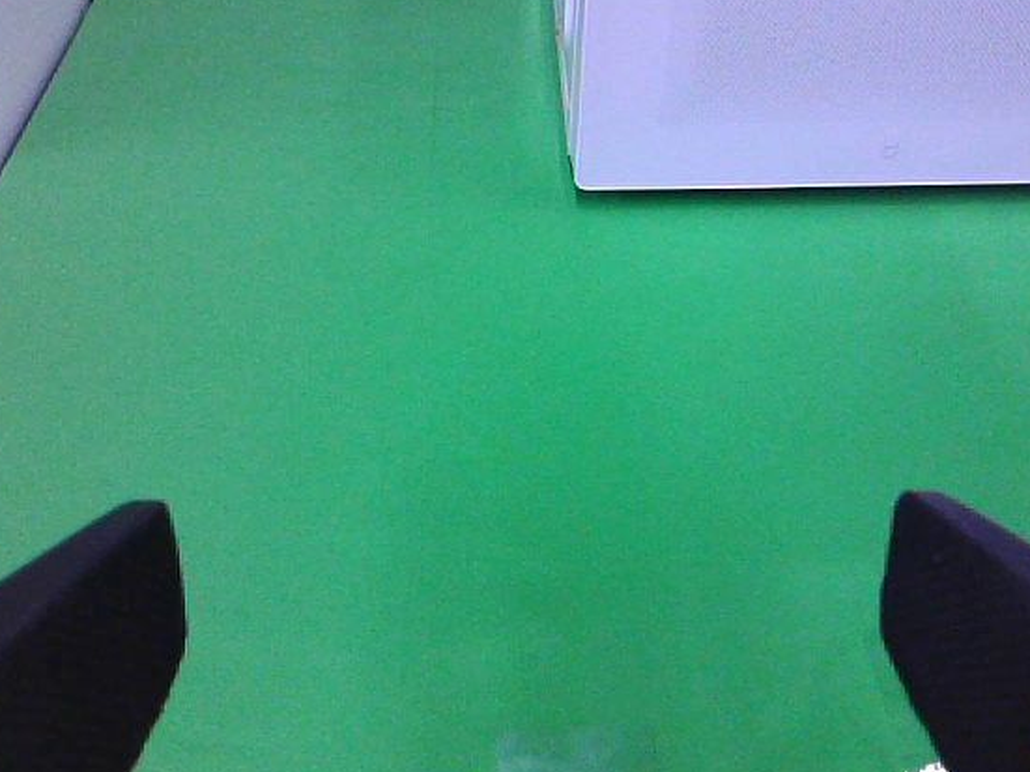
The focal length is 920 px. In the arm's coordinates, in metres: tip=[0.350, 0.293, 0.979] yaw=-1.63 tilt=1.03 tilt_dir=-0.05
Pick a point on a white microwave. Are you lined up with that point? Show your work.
White microwave: at (741, 51)
Going straight down, the gripper lands: below the picture
Gap right in the picture ≈ 0.108 m
Gap up in the picture ≈ 0.360 m
Picture right, in the arm's axes = (cos(yaw), sin(yaw)) = (cos(-1.63), sin(-1.63)) = (-0.059, -0.998)
Picture up, in the arm's axes = (-sin(yaw), cos(yaw)) = (0.998, -0.059)
Move = gap right × picture right + gap up × picture up = 0.108 × (-0.059, -0.998) + 0.360 × (0.998, -0.059) = (0.353, -0.129) m
New position = tip + move = (0.350, 0.293) + (0.353, -0.129) = (0.703, 0.164) m
Length of the move = √(0.353² + (-0.129)²) = 0.376 m
Lined up (within 0.02 m)? 0.376 ≥ 0.02, so no
